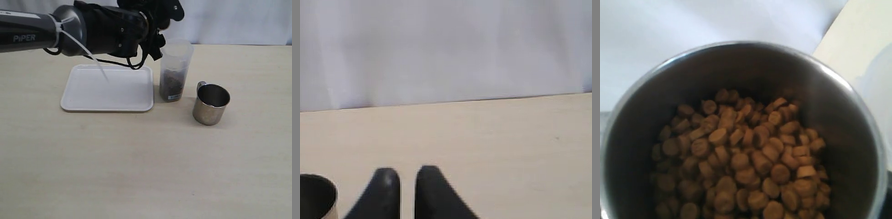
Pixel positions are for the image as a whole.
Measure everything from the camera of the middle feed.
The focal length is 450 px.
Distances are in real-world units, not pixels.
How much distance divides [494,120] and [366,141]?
192 millimetres

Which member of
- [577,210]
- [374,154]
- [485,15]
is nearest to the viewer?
[577,210]

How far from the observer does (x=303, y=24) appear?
64.4 centimetres

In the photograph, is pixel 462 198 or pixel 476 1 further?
pixel 476 1

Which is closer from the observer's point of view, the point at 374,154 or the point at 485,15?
the point at 374,154

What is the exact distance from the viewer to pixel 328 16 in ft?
2.11

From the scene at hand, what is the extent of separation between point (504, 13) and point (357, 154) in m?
0.30

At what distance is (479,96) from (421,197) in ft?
2.10

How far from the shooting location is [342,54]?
0.68 metres

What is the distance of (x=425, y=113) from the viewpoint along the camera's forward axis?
705 millimetres

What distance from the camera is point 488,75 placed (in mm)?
718

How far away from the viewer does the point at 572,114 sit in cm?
68.7

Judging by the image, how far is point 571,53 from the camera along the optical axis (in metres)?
0.71

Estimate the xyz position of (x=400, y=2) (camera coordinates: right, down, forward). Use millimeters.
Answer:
(-66, -156, 643)

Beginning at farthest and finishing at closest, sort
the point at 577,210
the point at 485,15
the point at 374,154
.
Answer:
the point at 485,15 → the point at 374,154 → the point at 577,210

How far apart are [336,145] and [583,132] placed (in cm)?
33.7

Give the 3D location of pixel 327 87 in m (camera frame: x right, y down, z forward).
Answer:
(-0.189, -0.035, 0.702)

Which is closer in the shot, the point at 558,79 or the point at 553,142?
the point at 553,142

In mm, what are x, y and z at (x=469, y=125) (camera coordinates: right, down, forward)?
(34, 24, 662)

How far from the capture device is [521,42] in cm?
69.5

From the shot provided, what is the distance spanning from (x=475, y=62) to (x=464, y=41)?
0.130ft

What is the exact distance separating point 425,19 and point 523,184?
11.04 inches

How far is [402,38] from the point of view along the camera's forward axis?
672 millimetres
